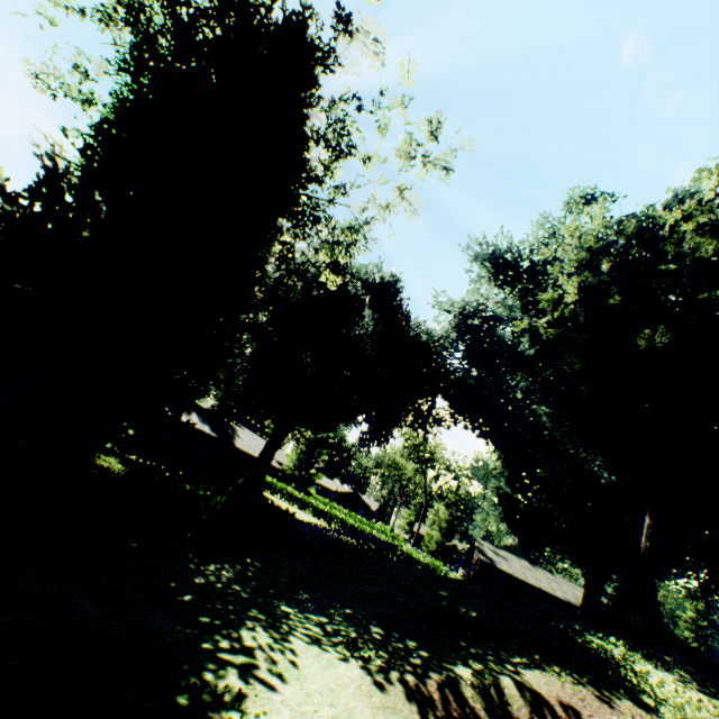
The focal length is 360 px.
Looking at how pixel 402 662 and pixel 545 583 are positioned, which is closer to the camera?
pixel 402 662

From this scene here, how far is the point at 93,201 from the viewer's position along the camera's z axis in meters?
13.7

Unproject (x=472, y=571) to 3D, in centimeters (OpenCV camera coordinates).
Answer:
(1433, 2688, 4562)

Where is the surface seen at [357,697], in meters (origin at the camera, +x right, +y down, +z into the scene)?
(-0.03, 6.05, 6.44)

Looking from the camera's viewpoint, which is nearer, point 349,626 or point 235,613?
point 235,613

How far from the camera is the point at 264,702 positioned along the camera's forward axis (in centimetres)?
541

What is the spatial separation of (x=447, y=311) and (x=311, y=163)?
16506 millimetres

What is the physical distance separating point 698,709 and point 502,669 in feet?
19.0

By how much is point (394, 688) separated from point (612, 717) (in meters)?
6.39

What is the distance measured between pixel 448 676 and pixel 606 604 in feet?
46.0

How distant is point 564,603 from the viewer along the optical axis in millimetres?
40438

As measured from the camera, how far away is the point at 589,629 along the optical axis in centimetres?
1537

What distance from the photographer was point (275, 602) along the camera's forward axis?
10602 millimetres

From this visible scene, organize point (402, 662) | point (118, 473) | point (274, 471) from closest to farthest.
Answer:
point (402, 662) → point (118, 473) → point (274, 471)

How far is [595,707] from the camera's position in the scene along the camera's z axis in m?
9.24

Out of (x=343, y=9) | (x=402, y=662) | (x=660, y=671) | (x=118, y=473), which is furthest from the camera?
(x=660, y=671)

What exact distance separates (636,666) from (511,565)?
36.1 m

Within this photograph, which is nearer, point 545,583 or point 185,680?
point 185,680

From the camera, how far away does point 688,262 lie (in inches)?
696

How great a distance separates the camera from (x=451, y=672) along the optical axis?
8688mm

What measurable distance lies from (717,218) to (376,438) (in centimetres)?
3175

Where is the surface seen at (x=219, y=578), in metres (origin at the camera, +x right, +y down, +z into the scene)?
(-4.33, 6.77, 11.13)

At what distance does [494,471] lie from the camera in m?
40.7
